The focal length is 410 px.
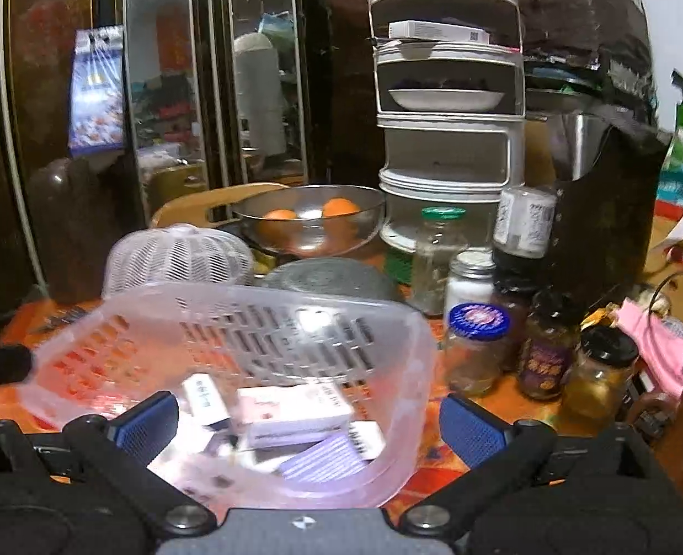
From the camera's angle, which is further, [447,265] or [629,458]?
[447,265]

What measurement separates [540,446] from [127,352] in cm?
36.6

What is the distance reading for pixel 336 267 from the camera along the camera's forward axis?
54.2 centimetres

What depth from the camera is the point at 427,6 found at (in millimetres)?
457

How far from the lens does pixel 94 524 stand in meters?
0.04

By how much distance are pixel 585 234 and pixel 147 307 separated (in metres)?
0.46

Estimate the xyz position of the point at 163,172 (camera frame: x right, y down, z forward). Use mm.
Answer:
(-518, -315, 1104)

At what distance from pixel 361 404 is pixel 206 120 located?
1042mm

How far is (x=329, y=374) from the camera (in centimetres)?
34.7

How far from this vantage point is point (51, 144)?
896 mm

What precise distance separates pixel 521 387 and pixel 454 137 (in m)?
0.34

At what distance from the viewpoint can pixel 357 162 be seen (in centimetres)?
134.7

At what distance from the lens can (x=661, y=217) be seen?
67.4 cm

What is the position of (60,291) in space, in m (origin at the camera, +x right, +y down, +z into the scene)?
(-0.512, 0.020, 0.627)

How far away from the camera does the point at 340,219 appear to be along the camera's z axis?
28.13 inches

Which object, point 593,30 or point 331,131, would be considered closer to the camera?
point 593,30

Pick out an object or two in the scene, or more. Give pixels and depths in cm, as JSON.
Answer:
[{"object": "blue printed lid", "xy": [478, 321], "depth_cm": 38.2}, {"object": "purple label", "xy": [543, 361], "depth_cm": 35.9}]

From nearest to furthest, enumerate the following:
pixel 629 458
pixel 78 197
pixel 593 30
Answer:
pixel 629 458
pixel 78 197
pixel 593 30
